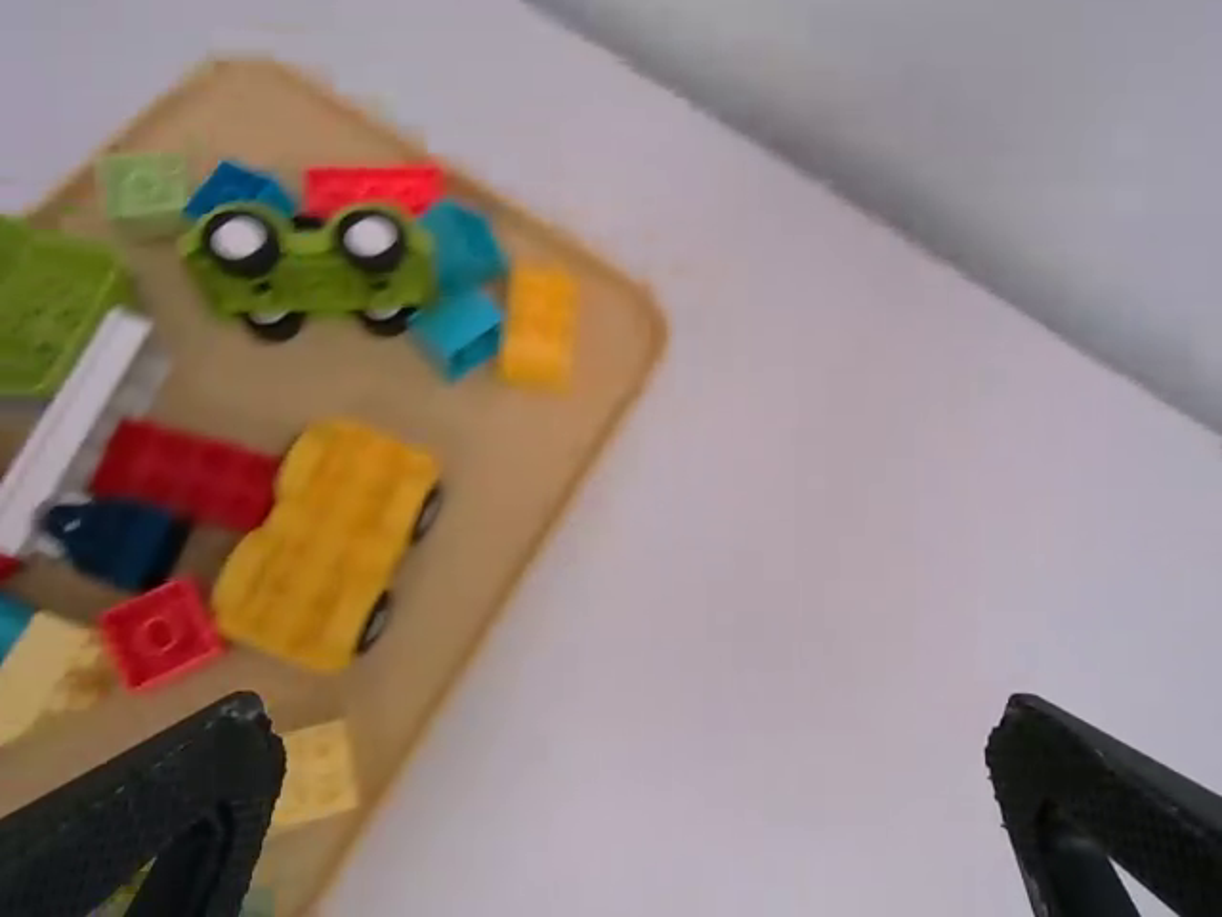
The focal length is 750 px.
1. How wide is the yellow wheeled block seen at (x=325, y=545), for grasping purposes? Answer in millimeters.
Somewhere near 54 mm.
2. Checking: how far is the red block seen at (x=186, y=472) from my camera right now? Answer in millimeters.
Somewhere near 288 mm.
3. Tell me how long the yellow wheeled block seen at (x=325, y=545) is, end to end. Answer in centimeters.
9.6 cm end to end.
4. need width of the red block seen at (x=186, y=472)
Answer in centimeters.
3.1 cm
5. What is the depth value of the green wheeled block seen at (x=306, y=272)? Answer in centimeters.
Approximately 29.8 cm.
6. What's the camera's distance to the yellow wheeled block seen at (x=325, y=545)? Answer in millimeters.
The depth is 290 mm.
